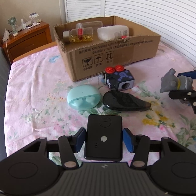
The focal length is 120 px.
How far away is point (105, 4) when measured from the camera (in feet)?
2.002

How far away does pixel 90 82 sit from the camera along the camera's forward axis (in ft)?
0.778

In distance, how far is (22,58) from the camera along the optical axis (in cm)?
33.7

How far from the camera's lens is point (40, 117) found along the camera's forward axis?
192 mm

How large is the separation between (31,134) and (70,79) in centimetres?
14.2

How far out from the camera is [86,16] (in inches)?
34.60

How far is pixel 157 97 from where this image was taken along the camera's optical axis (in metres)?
0.214

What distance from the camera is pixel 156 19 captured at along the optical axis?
1.389ft

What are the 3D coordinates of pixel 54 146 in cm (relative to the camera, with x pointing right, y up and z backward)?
(-3.8, -4.2, -8.9)

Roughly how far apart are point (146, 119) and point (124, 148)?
65 millimetres

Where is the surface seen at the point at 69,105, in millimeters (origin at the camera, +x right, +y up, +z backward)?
(-50, -12, -195)

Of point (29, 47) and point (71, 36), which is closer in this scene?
point (71, 36)

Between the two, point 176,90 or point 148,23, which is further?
point 148,23

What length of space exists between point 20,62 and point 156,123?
1.411 ft

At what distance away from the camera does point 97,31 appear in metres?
0.327

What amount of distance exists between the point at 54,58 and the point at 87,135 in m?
0.259

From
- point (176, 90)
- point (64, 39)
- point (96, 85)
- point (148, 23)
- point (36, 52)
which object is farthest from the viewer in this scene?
point (148, 23)

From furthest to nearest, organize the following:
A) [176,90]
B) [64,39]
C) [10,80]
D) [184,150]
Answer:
[64,39] → [10,80] → [176,90] → [184,150]

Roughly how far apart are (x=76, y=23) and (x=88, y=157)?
1.352ft

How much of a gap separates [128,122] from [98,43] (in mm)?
149

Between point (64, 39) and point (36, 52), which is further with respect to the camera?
point (36, 52)

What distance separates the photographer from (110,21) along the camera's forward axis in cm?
39.8

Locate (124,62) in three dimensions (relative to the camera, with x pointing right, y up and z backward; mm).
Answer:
(63, 84, -264)
